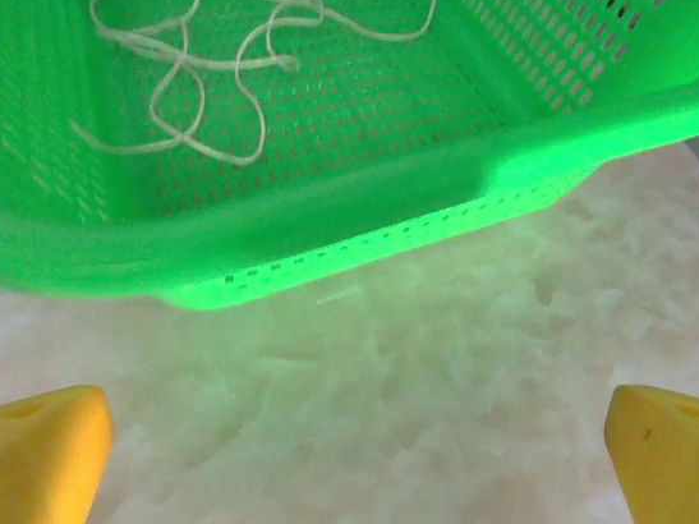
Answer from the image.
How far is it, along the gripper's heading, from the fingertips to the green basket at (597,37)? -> 15.9 cm
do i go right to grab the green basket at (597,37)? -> Yes
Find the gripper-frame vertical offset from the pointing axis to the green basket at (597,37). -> Up: 5.1 cm
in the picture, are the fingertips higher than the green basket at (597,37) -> No
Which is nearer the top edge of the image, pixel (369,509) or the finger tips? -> The finger tips
